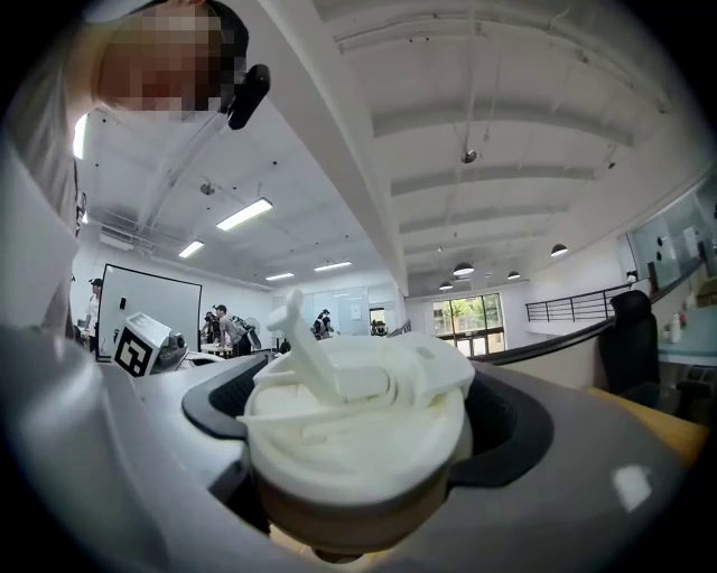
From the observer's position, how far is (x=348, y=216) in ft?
13.28

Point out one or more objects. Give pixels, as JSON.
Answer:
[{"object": "brown bottle", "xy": [335, 516]}, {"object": "lid", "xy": [352, 402]}]

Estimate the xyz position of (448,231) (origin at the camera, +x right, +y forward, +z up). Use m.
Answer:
(2.673, 4.590, 1.551)

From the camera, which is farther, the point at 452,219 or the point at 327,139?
the point at 452,219

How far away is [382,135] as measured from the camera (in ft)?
6.39

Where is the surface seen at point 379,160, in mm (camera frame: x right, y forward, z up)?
(355, 2557, 2126)

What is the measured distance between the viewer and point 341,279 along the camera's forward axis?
6241mm

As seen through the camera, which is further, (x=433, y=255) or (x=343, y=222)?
(x=433, y=255)

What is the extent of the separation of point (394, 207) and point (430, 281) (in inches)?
151.38

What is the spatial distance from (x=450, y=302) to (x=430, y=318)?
3.373ft

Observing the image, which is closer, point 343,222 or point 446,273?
point 343,222

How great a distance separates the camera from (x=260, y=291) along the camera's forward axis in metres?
6.25

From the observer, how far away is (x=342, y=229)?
15.142 ft

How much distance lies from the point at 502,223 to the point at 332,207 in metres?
4.97

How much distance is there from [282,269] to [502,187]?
7.32 metres

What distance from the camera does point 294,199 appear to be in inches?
128.57

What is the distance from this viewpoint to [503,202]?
3367 millimetres

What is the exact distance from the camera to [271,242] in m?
4.74
